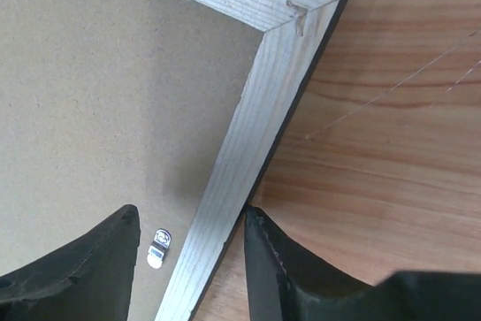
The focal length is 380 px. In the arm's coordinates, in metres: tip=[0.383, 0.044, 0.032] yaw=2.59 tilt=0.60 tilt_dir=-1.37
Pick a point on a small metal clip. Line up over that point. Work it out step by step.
Small metal clip: pixel (162, 238)
Spot straight below the gripper: (198, 201)
Error right in the picture: about -0.019 m
Error up in the picture: about -0.024 m
Picture right, in the arm's axes = (cos(yaw), sin(yaw)) = (cos(2.59), sin(2.59)) = (-0.852, 0.524)
Picture up, in the arm's axes = (-sin(yaw), cos(yaw)) = (-0.524, -0.852)
Move = error right * picture right + error up * picture up = -0.019 * (-0.852, 0.524) + (-0.024) * (-0.524, -0.852) = (0.029, 0.010) m
New position = tip + move = (0.383, 0.044) + (0.029, 0.010) = (0.412, 0.054) m
Length of the move = sqrt(0.029^2 + 0.010^2) = 0.031 m
Lined up before the move (within 0.02 m)? 0.031 >= 0.02, so no
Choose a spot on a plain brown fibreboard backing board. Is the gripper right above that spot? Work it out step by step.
Plain brown fibreboard backing board: pixel (37, 79)
Spot straight below the gripper: (198, 201)
Error right in the picture: about -0.082 m
Error up in the picture: about 0.044 m
Picture right, in the arm's axes = (cos(yaw), sin(yaw)) = (cos(2.59), sin(2.59)) = (-0.852, 0.524)
Picture up, in the arm's axes = (-sin(yaw), cos(yaw)) = (-0.524, -0.852)
Move = error right * picture right + error up * picture up = -0.082 * (-0.852, 0.524) + 0.044 * (-0.524, -0.852) = (0.047, -0.080) m
New position = tip + move = (0.383, 0.044) + (0.047, -0.080) = (0.430, -0.036) m
Length of the move = sqrt(0.047^2 + (-0.080)^2) = 0.093 m
Lined up (within 0.02 m)? 0.093 >= 0.02, so no
